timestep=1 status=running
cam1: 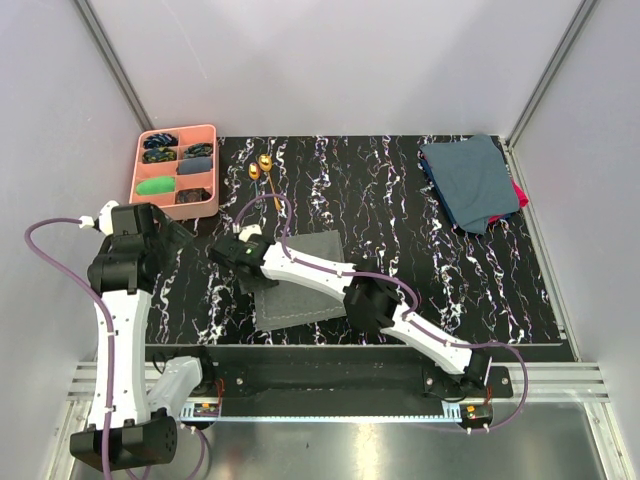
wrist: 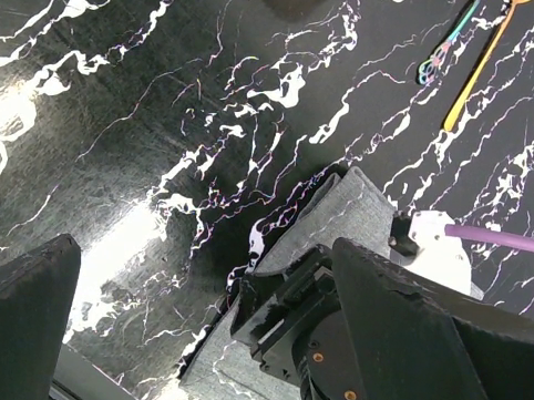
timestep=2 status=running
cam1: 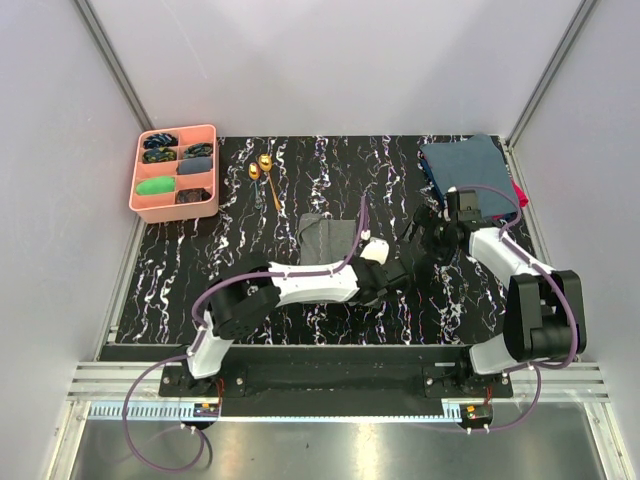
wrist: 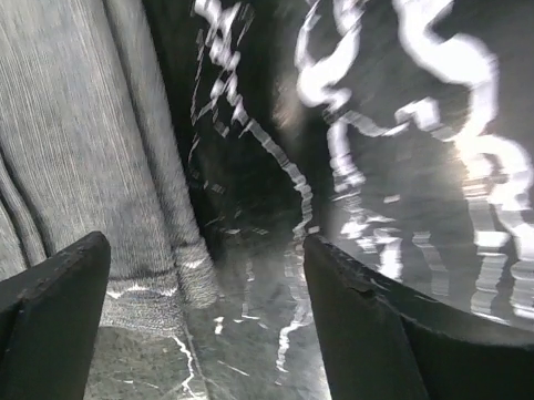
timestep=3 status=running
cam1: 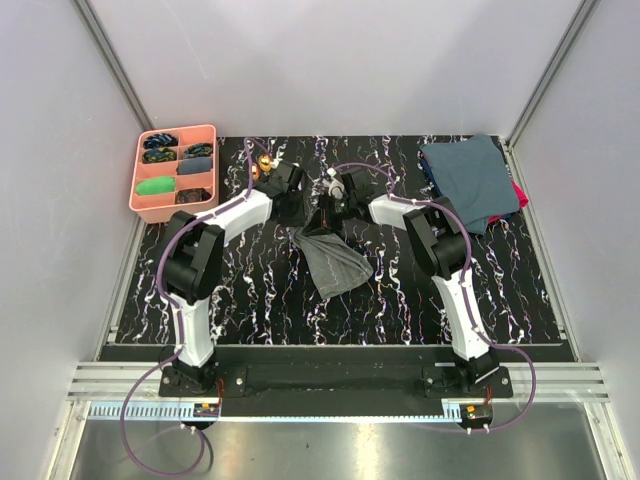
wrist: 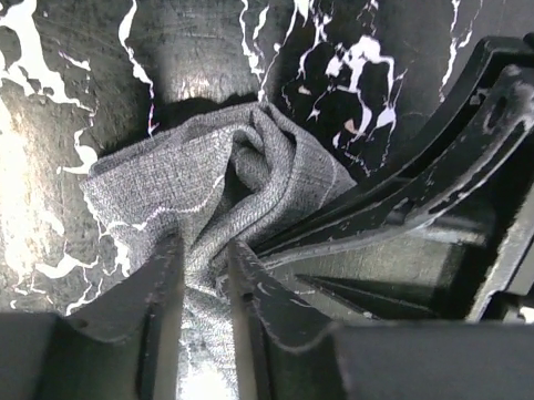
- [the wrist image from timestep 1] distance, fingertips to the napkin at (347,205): 29.7 cm
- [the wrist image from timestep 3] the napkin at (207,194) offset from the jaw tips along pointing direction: 1.0 cm
